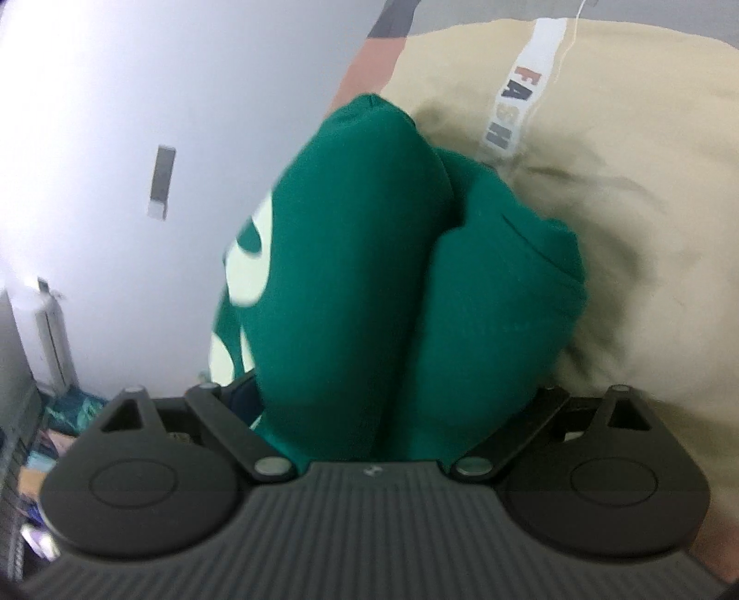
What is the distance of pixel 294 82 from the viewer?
4.042ft

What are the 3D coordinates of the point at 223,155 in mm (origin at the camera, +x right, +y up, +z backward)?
(-647, 549, -1296)

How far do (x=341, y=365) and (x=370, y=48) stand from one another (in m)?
0.419

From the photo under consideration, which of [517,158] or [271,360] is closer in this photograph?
[271,360]

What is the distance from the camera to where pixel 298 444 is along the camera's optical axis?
99mm

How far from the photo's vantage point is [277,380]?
0.098m

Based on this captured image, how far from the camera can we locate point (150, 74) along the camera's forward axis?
101.7 cm

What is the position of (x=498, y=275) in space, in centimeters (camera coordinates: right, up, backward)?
(2.9, 0.2, -7.8)

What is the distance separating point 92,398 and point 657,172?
2.670m

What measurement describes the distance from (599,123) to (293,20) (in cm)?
149.5

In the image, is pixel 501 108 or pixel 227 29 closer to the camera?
pixel 501 108

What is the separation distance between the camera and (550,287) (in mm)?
74

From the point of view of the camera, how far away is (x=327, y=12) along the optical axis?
110.6 centimetres

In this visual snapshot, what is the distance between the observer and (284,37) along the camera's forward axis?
3.667 feet

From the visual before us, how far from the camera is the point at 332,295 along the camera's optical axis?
92mm

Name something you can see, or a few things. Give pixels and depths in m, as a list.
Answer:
- white printed strip (517, 106): 0.147 m
- beige garment (624, 185): 0.093 m

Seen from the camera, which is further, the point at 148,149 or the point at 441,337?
the point at 148,149

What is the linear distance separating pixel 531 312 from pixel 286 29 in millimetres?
1534
